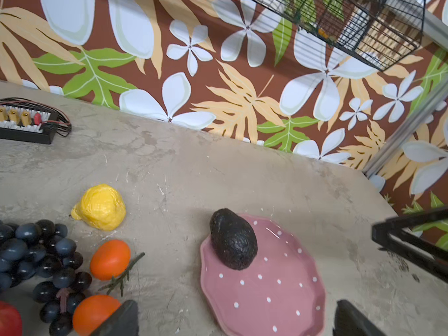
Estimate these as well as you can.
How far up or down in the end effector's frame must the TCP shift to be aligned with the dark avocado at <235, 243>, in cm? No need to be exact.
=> 10 cm down.
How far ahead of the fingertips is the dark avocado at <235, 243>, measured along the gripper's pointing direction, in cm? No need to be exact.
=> Approximately 17 cm.
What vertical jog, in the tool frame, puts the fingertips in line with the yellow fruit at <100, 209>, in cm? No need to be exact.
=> 5 cm down.
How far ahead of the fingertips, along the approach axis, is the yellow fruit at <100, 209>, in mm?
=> Approximately 167 mm.
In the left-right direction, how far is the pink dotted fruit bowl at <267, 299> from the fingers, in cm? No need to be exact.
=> 5 cm right.
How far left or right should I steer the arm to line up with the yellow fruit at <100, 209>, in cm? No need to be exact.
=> 16 cm left.
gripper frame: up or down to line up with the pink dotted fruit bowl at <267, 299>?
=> Down.
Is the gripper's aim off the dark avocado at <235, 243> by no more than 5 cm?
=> No.
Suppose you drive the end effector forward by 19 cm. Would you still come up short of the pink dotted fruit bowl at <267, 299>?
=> No.
